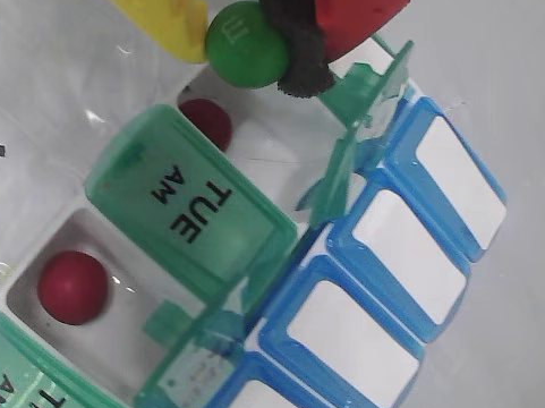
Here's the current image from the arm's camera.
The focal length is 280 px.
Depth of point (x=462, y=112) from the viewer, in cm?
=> 14.7
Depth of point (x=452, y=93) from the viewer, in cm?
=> 14.8
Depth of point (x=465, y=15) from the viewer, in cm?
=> 14.4
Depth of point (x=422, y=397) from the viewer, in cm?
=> 16.1
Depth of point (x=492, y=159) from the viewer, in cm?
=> 14.2
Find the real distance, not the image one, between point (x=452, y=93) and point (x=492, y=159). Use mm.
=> 38
